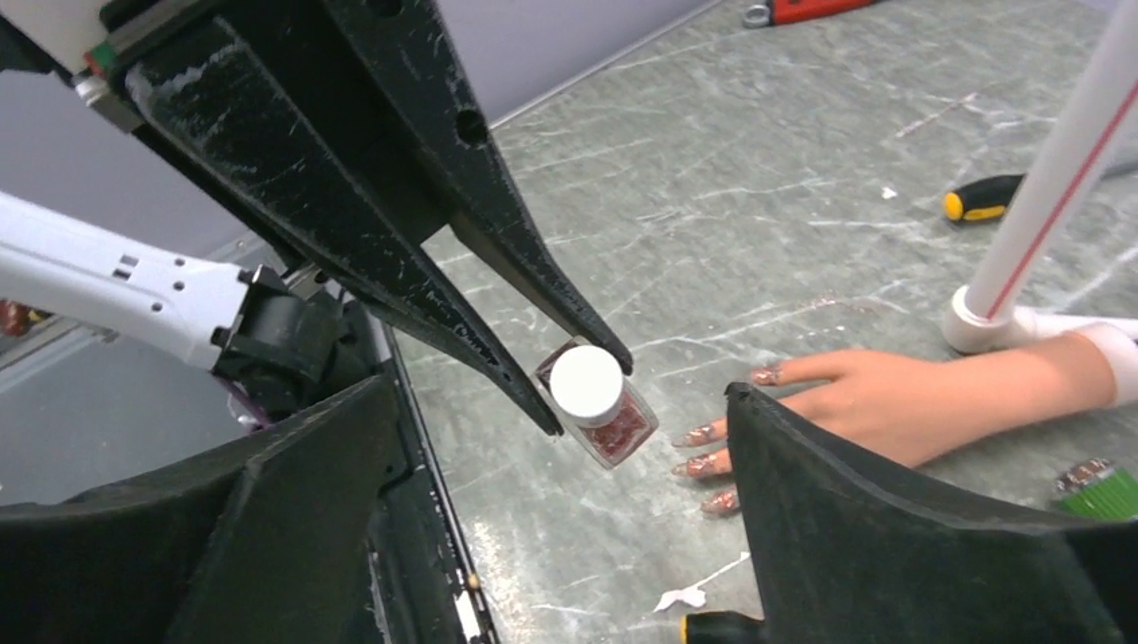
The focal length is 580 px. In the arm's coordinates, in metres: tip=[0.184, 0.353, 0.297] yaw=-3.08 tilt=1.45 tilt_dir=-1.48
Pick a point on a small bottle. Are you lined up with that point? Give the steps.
Small bottle: pixel (599, 401)
Spot straight below the gripper: (557, 392)
Gap right in the image ≈ 0.011 m
Gap up in the image ≈ -0.004 m
Image right, in the arm's axes = (cos(yaw), sin(yaw)) = (cos(-3.08), sin(-3.08)) = (-0.998, -0.062)
Image up, in the arm's axes = (-sin(yaw), cos(yaw)) = (0.062, -0.998)
Move = gap right × image right + gap up × image up = 0.011 × (-0.998, -0.062) + (-0.004) × (0.062, -0.998) = (-0.011, 0.003) m
New position = tip + move = (0.184, 0.353) + (-0.011, 0.003) = (0.173, 0.356) m
Length of the move = √((-0.011)² + 0.003²) = 0.011 m
Lined up (within 0.02 m)? 0.011 < 0.02, so yes
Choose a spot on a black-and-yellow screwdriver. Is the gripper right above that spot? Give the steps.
Black-and-yellow screwdriver: pixel (977, 201)
Spot straight below the gripper: (557, 392)
Gap right in the image ≈ 0.240 m
Gap up in the image ≈ 0.244 m
Image right, in the arm's axes = (cos(yaw), sin(yaw)) = (cos(-3.08), sin(-3.08)) = (-0.998, -0.062)
Image up, in the arm's axes = (-sin(yaw), cos(yaw)) = (0.062, -0.998)
Move = gap right × image right + gap up × image up = 0.240 × (-0.998, -0.062) + 0.244 × (0.062, -0.998) = (-0.224, -0.258) m
New position = tip + move = (0.184, 0.353) + (-0.224, -0.258) = (-0.040, 0.095) m
Length of the move = √((-0.224)² + (-0.258)²) = 0.342 m
Lined up (within 0.02 m)? 0.342 ≥ 0.02, so no
